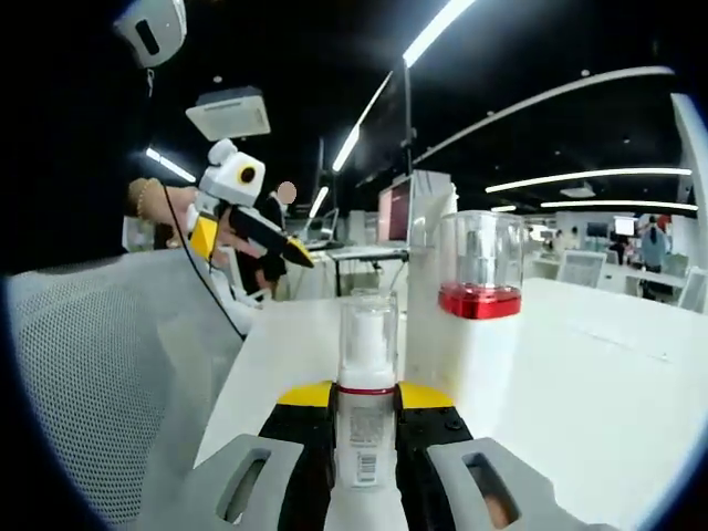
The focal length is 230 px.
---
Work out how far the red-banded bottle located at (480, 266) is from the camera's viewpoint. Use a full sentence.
The distance from the camera to the red-banded bottle located at (480, 266) comes out to 10.1 cm.
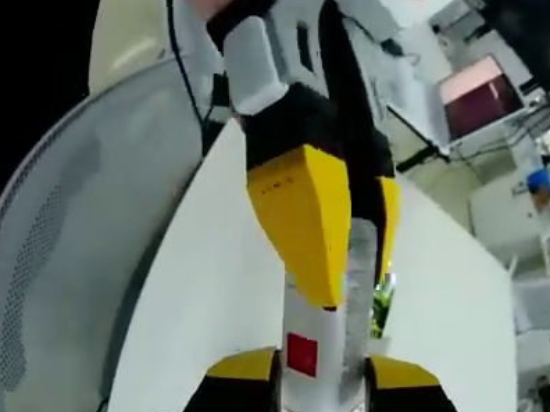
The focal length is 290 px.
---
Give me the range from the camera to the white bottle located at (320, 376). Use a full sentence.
Seen from the camera, the white bottle located at (320, 376) lies at a depth of 9.6 cm.
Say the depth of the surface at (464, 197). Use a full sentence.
The camera sees the surface at (464, 197) at a depth of 276.3 cm.
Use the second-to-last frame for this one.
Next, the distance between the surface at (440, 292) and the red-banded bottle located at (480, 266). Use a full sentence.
The real-world distance between the surface at (440, 292) and the red-banded bottle located at (480, 266) is approximately 2.8 cm.
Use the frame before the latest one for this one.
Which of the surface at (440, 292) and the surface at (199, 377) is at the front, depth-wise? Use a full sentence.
In the comparison between the surface at (440, 292) and the surface at (199, 377), the closer to the camera is the surface at (440, 292).
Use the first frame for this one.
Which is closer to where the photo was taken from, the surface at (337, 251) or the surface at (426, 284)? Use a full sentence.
Depth-wise, of the surface at (337, 251) and the surface at (426, 284), the nearer is the surface at (426, 284).
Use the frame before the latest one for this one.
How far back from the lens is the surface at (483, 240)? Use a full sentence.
The estimated depth of the surface at (483, 240) from the camera is 10.1 cm.
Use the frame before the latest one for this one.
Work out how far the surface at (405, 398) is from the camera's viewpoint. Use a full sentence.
The surface at (405, 398) is at a depth of 9.0 cm.
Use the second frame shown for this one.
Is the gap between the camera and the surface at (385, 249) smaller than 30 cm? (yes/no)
Yes.
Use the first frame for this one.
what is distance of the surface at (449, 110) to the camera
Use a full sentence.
The surface at (449, 110) is at a depth of 257.9 cm.
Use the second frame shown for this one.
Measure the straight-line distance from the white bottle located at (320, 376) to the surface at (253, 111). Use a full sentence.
Going straight from the white bottle located at (320, 376) to the surface at (253, 111) covers 9.8 cm.
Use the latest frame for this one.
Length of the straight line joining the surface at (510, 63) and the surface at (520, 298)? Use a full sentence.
The straight-line distance between the surface at (510, 63) and the surface at (520, 298) is 338.2 cm.
